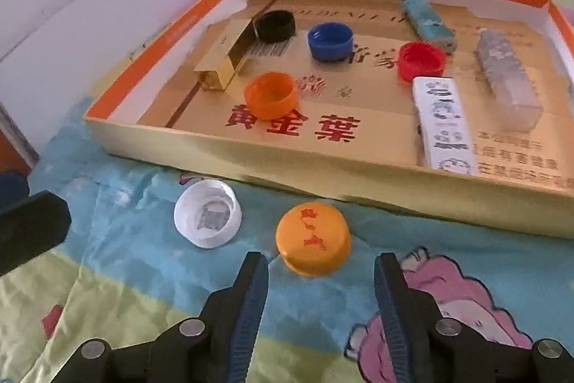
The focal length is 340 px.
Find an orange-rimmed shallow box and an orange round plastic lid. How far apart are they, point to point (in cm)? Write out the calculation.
Orange-rimmed shallow box: pixel (569, 179), depth ~ 14.9 cm
Orange round plastic lid: pixel (312, 237), depth ~ 13.2 cm
Difference across the image ~ 13.7 cm
Depth difference = 14.9 - 13.2 = 1.7 cm
Total distance = sqrt(difference across the image**2 + depth difference**2) = sqrt(13.7**2 + 1.7**2) = 13.8 cm
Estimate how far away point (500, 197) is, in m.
0.121
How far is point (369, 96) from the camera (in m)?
0.194
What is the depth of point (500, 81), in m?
0.177
